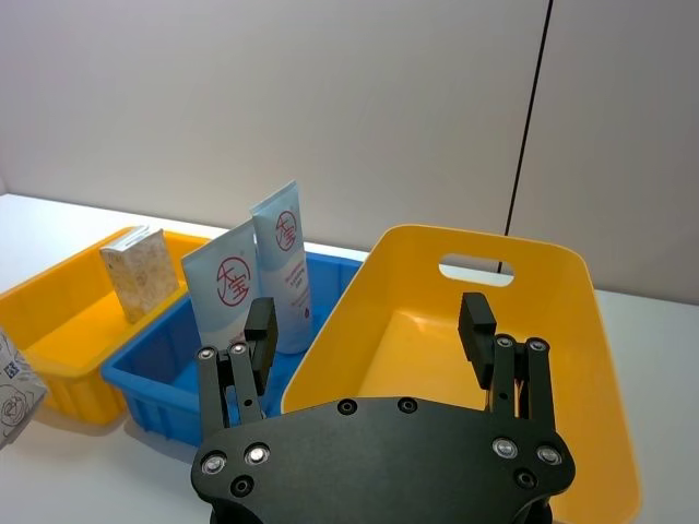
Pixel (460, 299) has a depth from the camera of 49.6 cm.
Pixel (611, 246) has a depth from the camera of 54.4 cm.
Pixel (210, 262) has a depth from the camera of 30.4 cm.
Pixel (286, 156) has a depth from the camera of 61.9 cm.
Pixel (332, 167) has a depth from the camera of 60.5 cm.
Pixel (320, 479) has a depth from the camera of 10.5 cm.
